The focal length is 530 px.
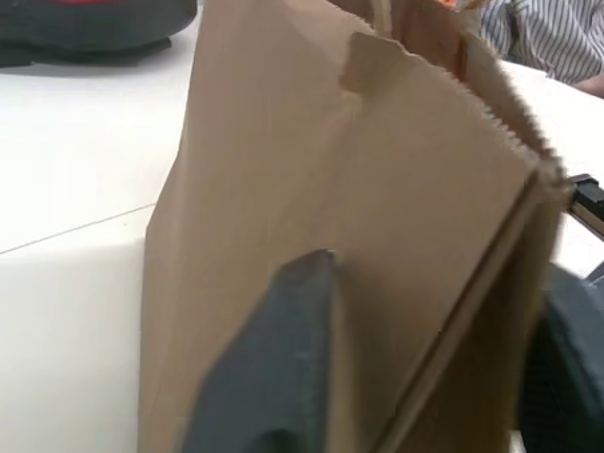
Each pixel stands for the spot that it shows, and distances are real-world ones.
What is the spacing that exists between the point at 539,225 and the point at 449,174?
1.5 centimetres

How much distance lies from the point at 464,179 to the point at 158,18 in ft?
1.619

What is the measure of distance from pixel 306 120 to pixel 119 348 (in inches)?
6.50

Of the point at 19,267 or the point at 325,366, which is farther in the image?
the point at 19,267

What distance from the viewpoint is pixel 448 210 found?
70 mm

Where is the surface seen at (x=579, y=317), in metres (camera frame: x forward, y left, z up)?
(0.065, -0.036, -0.012)

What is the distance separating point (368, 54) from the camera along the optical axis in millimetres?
96

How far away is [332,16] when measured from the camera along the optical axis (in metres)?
0.113

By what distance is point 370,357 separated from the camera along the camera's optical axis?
79 millimetres

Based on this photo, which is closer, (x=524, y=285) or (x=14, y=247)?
(x=524, y=285)

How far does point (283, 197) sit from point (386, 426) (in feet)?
0.181

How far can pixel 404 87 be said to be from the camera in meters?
0.086

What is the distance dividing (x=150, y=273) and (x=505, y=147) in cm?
21.4

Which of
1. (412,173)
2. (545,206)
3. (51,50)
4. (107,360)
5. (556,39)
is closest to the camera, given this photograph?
(545,206)

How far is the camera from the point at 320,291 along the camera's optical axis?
7.2cm

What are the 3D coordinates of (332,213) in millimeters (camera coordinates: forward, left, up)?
(97, -6, 2)

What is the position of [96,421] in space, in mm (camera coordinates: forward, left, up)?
(204, 76, -73)

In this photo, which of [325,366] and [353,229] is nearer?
[325,366]

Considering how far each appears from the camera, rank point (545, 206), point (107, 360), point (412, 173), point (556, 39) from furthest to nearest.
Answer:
1. point (556, 39)
2. point (107, 360)
3. point (412, 173)
4. point (545, 206)

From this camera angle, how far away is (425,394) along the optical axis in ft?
0.235

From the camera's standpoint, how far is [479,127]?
0.223ft

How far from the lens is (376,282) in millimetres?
82
